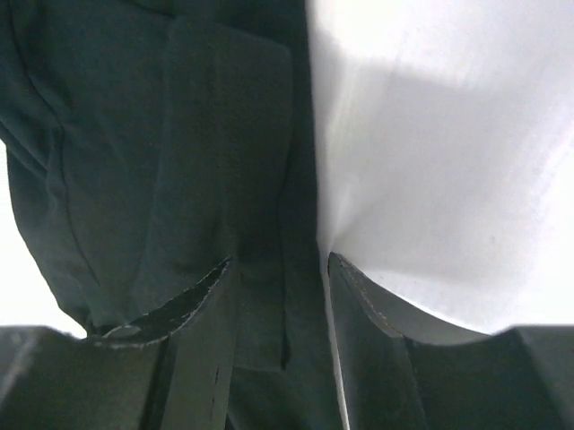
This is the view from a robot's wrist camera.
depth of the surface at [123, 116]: 173 millimetres.
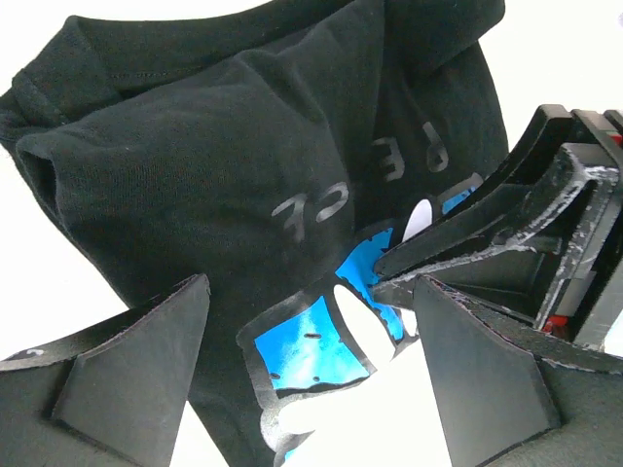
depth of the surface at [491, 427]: 84 millimetres.
